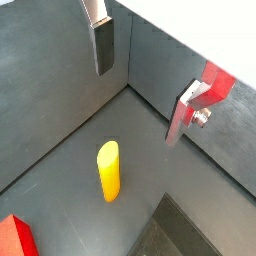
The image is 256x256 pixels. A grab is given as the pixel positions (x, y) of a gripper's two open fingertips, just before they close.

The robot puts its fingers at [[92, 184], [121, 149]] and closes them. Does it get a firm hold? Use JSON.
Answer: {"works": true}

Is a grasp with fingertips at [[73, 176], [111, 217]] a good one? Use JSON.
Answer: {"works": false, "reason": "misses"}

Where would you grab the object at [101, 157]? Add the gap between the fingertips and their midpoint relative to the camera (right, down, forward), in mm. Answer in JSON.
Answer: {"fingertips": [[96, 146], [122, 195]], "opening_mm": 72, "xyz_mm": [-24, 44, 230]}

